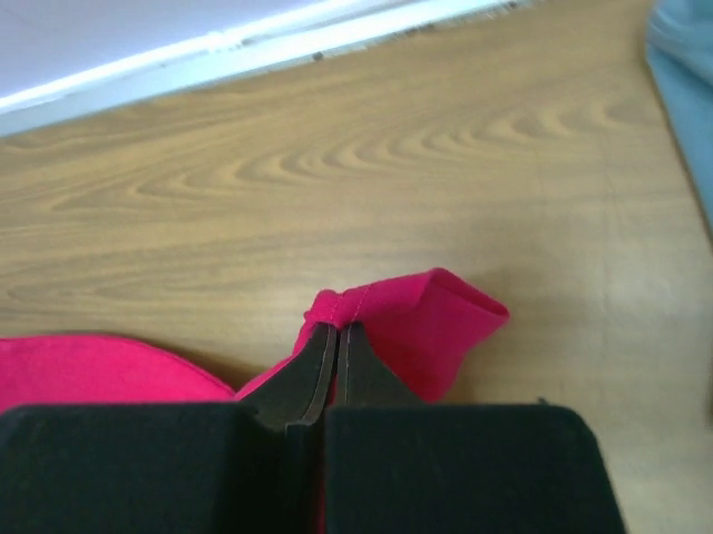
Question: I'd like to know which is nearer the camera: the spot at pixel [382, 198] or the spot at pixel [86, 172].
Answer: Of the spot at pixel [382, 198] and the spot at pixel [86, 172], the camera is closer to the spot at pixel [382, 198].

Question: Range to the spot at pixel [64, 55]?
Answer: The scene depth at the spot at pixel [64, 55] is 332 millimetres.

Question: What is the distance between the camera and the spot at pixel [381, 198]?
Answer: The spot at pixel [381, 198] lies at roughly 248 millimetres from the camera.

